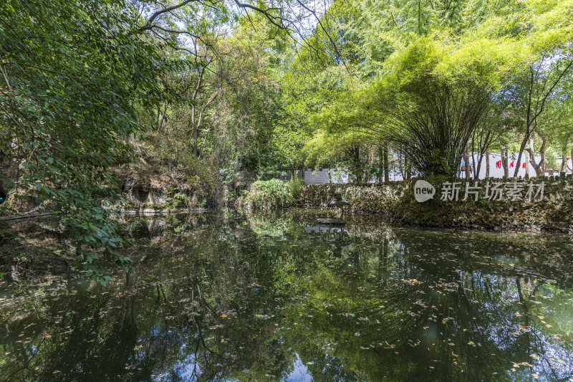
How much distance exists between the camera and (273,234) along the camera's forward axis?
8.18 metres

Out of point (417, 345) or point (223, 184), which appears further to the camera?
point (223, 184)

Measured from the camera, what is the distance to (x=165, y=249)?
20.2 ft

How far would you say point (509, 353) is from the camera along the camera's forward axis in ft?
7.51

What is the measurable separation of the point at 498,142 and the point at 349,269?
16438 mm

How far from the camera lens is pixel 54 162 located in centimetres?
197

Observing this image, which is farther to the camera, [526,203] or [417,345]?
[526,203]

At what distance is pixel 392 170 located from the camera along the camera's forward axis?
16.3 m

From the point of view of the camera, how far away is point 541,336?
8.34 ft

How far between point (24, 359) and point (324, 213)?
11479 mm

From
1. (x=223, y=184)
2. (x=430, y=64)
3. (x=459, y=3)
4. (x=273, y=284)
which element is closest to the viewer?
(x=273, y=284)

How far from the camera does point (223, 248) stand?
20.6 feet

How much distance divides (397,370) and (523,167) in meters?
29.6

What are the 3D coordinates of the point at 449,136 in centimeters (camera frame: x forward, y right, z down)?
(919, 560, -187)

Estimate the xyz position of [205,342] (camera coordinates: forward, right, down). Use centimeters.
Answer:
(249, -75, 141)

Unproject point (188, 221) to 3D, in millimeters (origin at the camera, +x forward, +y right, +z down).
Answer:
(11141, -4101, 1283)

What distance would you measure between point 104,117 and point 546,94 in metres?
12.7

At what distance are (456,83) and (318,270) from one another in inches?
266

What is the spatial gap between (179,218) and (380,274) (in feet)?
34.2

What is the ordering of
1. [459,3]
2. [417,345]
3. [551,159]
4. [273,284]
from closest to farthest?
1. [417,345]
2. [273,284]
3. [459,3]
4. [551,159]

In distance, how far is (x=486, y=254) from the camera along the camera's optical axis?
551cm

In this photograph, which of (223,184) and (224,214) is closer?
(224,214)

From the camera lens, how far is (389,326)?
2756 mm
